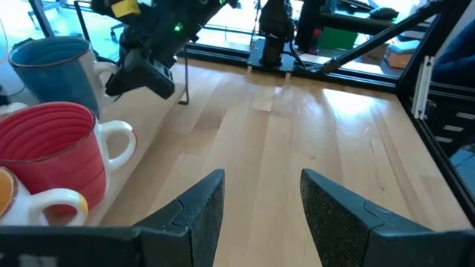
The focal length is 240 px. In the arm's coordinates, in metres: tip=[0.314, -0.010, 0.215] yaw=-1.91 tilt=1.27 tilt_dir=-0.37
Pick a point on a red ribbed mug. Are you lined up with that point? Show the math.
Red ribbed mug: at (51, 160)
Where the gripper would land if it went straight down: below the image
Offset right in the image ≈ -0.162 m
Offset up in the image ≈ 0.071 m
Image right, in the arm's axes = (cos(yaw), sin(yaw)) = (cos(-1.91), sin(-1.91)) = (-0.333, -0.943)
Image up, in the arm's axes = (-sin(yaw), cos(yaw)) = (0.943, -0.333)
Move = offset right · image right + offset up · image up = -0.162 · (-0.333, -0.943) + 0.071 · (0.943, -0.333) = (0.121, 0.129) m
Goal = tip + move = (0.314, -0.010) + (0.121, 0.129) = (0.435, 0.119) m
Distance to move = √(0.121² + 0.129²) = 0.177 m
Lined up (within 0.02 m)? 0.177 ≥ 0.02, so no
